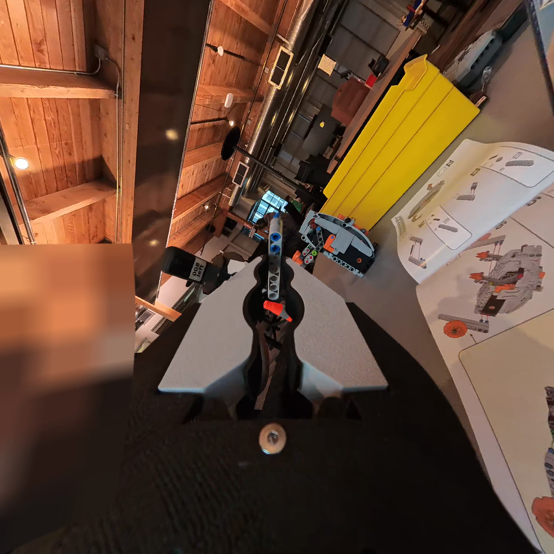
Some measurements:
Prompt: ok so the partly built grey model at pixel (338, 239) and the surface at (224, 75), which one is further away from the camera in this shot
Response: surface at (224, 75)

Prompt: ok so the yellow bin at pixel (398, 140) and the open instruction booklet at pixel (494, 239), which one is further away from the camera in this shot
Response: yellow bin

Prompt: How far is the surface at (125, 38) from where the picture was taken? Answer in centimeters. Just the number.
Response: 232.3

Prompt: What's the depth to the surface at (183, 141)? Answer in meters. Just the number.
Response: 2.838

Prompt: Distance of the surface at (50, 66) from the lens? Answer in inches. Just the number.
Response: 85.7

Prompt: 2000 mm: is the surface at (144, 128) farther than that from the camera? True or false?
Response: True.

